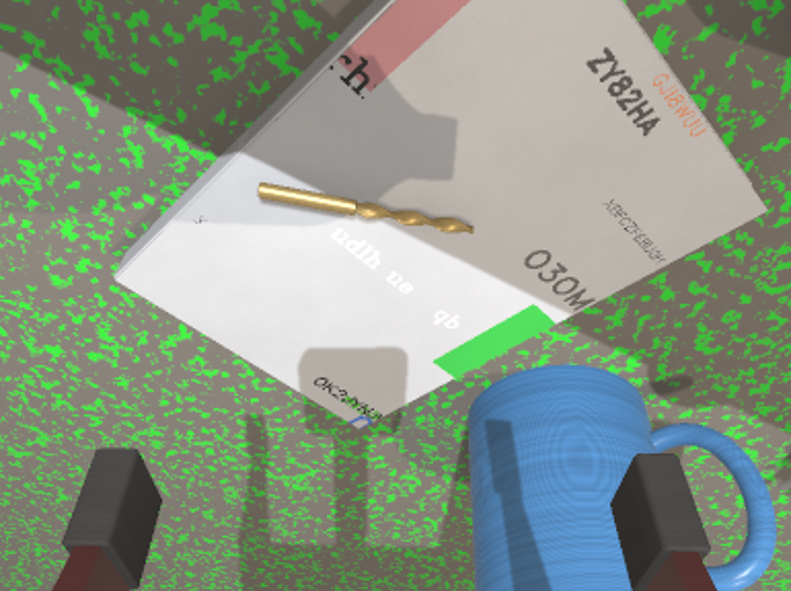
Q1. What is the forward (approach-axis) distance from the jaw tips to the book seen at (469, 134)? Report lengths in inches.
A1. 4.5 in

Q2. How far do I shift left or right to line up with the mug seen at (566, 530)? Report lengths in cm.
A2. Right 6.9 cm

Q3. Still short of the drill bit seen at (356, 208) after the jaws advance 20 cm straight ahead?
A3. No

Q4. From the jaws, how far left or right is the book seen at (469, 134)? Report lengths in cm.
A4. Right 2.5 cm

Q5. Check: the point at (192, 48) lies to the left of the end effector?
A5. Yes

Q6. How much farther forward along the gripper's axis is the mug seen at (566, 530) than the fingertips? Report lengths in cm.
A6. 4.7 cm

